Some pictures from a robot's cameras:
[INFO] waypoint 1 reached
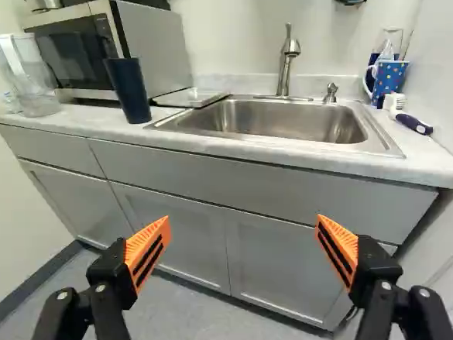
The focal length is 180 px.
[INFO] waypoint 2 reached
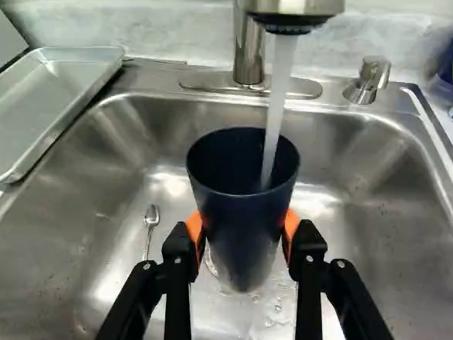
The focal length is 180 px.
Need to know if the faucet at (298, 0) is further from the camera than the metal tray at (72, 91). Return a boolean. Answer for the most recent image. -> False
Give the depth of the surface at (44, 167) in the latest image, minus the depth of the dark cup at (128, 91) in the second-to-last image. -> -261 mm
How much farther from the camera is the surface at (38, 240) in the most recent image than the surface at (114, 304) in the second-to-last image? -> 181 mm
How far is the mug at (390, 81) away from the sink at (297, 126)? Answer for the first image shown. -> 335 mm
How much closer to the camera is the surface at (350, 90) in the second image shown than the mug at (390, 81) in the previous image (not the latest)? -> 274 mm
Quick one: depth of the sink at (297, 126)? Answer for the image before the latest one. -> 782 mm
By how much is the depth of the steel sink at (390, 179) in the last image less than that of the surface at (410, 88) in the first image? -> 256 mm
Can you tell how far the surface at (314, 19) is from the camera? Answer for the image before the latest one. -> 728 mm
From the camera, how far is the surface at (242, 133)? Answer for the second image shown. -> 160 mm
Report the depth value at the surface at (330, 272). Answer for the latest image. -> 109 mm
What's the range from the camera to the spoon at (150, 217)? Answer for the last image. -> 428 mm
